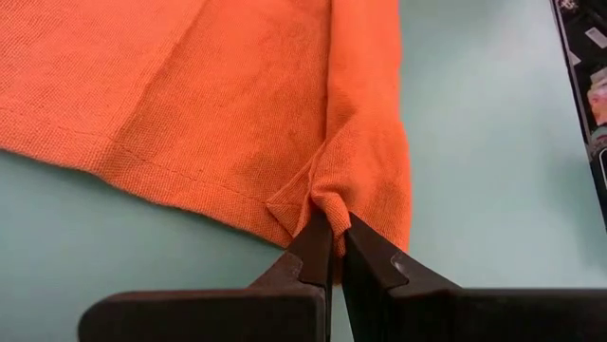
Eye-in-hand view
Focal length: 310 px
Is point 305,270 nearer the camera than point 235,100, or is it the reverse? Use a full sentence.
Of point 305,270 and point 235,100, the one in front from the camera's view is point 305,270.

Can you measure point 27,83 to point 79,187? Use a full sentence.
Point 27,83 and point 79,187 are 4.2 cm apart.

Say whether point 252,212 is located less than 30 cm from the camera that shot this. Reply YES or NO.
YES

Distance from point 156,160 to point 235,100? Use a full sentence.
The straight-line distance between point 235,100 and point 156,160 is 4.5 cm.

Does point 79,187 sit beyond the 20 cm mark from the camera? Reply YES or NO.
NO

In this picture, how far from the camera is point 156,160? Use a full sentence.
As far as I can tell, point 156,160 is 12.0 cm from the camera.

